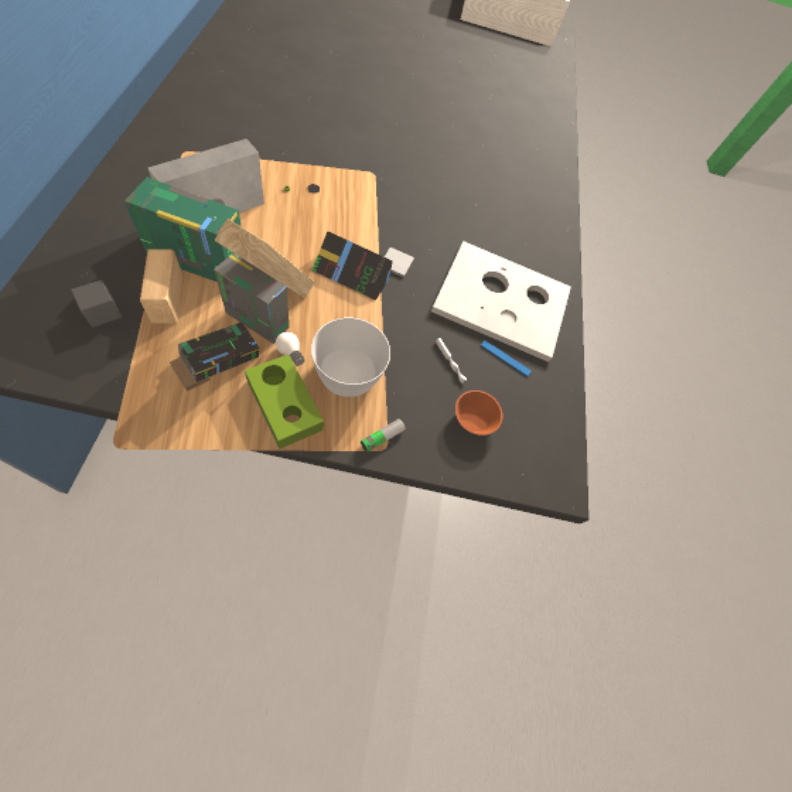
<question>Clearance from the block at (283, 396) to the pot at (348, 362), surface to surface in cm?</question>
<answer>2 centimeters</answer>
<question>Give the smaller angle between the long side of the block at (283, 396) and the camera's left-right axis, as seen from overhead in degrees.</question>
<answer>60 deg</answer>
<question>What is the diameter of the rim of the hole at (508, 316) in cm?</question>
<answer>3 centimeters</answer>
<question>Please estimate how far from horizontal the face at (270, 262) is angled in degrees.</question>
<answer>90 deg</answer>
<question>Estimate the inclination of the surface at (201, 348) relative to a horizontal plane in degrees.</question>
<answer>8 deg</answer>
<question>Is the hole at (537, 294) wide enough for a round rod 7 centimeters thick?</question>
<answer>No</answer>
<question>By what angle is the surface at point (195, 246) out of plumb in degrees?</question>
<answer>0 deg</answer>
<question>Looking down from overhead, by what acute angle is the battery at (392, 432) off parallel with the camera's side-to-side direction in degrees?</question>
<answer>35 deg</answer>
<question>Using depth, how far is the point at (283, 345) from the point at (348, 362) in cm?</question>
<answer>10 centimeters</answer>
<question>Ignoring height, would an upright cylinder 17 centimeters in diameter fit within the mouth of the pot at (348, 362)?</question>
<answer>No</answer>
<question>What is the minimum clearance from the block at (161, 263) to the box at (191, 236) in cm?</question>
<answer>1 centimeter</answer>
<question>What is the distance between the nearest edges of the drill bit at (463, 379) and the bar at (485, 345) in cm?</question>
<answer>6 centimeters</answer>
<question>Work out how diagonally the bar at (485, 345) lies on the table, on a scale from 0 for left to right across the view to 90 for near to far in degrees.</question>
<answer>35 deg</answer>
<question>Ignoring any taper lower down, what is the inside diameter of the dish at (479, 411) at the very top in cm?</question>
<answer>7 centimeters</answer>
